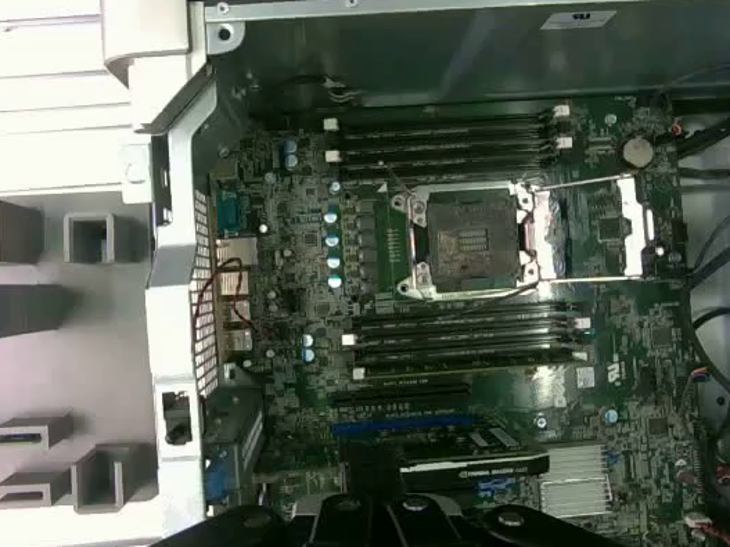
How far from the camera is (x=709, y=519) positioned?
37.1cm

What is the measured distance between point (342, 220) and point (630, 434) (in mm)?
235

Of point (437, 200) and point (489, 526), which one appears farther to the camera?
point (437, 200)

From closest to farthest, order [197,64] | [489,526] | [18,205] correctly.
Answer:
[489,526] → [197,64] → [18,205]

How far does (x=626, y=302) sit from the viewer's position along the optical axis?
0.371m

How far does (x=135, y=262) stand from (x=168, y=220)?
16.2 cm

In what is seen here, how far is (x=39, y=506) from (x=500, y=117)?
0.384 metres

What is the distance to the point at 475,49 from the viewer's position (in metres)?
0.280

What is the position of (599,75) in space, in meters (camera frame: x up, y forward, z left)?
(0.121, 0.337, -0.143)

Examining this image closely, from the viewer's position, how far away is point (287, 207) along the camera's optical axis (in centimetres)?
35.6

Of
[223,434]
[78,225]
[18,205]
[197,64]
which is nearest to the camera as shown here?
[197,64]

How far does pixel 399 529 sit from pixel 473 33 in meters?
0.225

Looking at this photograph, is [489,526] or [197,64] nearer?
[489,526]

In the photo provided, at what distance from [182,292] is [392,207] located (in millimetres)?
187

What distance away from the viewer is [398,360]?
1.176 ft

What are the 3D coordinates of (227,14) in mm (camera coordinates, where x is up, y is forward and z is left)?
(100, 206, 53)

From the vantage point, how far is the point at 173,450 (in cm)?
20.2

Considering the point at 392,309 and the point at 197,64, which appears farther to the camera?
the point at 392,309

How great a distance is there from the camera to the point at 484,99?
363 mm

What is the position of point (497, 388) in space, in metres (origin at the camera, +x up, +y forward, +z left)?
(-0.075, 0.364, -0.086)

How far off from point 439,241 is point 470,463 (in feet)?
0.451

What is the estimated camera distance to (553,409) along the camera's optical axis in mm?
367

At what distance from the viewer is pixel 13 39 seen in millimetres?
362
